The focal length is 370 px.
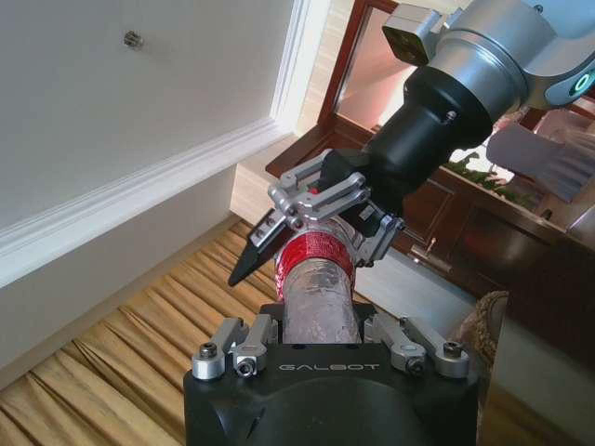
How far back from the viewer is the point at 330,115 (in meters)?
2.049

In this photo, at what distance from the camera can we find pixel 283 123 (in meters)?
2.373

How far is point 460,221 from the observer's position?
1691mm

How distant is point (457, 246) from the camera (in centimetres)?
172.0
